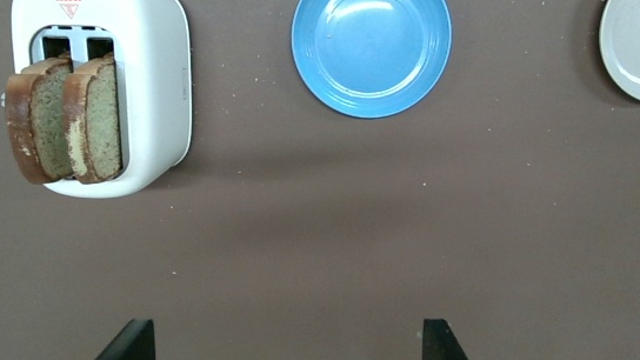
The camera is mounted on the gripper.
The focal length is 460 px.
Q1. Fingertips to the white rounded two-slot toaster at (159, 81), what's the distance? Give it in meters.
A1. 0.366

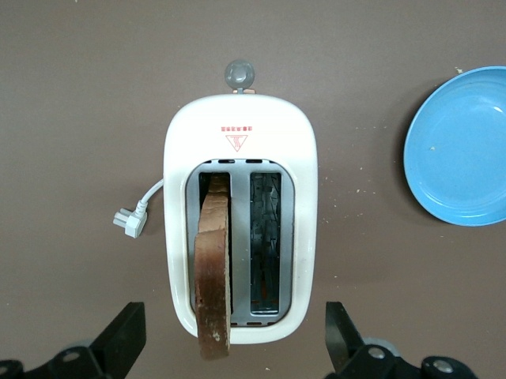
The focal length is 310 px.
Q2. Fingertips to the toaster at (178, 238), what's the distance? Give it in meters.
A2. 0.108

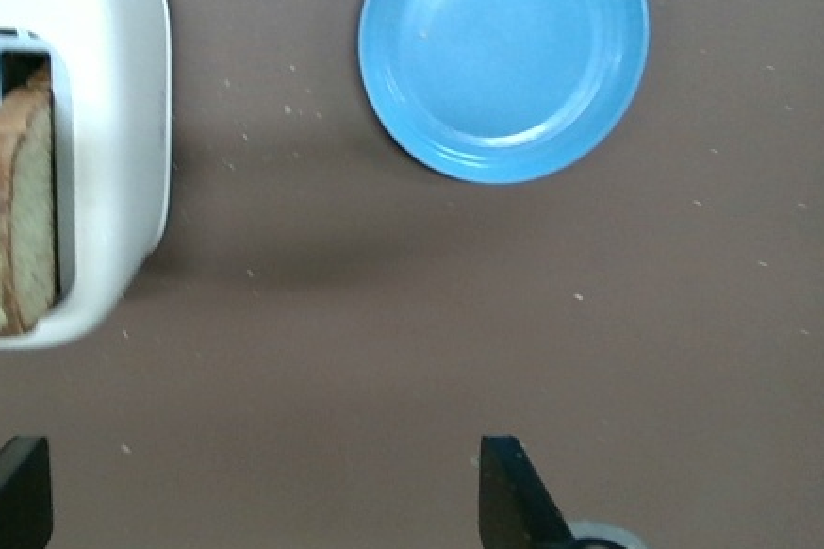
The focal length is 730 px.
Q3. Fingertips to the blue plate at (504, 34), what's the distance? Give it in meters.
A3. 0.411

